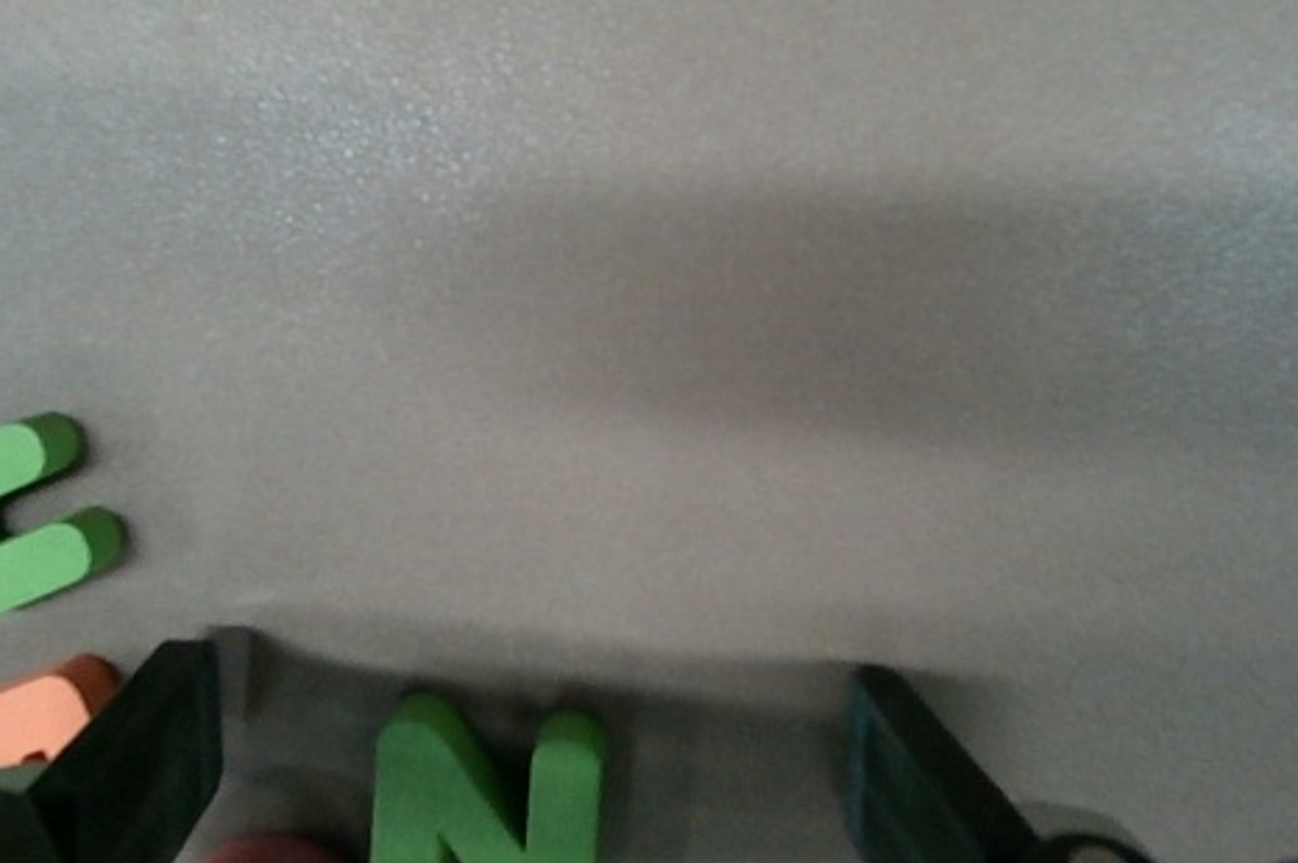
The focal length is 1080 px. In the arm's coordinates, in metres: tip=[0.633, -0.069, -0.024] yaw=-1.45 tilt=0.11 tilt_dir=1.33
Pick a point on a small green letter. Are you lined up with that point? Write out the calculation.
Small green letter: at (444, 808)
Spot straight below the gripper: (537, 701)
Gap right in the picture: about -0.008 m
Gap up in the picture: about -0.003 m
Picture right, in the arm's axes = (cos(yaw), sin(yaw)) = (cos(-1.45), sin(-1.45)) = (0.121, -0.993)
Picture up, in the arm's axes = (-sin(yaw), cos(yaw)) = (0.993, 0.121)
Move = gap right * picture right + gap up * picture up = -0.008 * (0.121, -0.993) + (-0.003) * (0.993, 0.121) = (-0.004, 0.008) m
Target = tip + move = (0.633, -0.069) + (-0.004, 0.008) = (0.629, -0.061) m
Length of the move = sqrt((-0.004)^2 + 0.008^2) = 0.009 m
Lined up (within 0.02 m)? 0.009 < 0.02, so yes
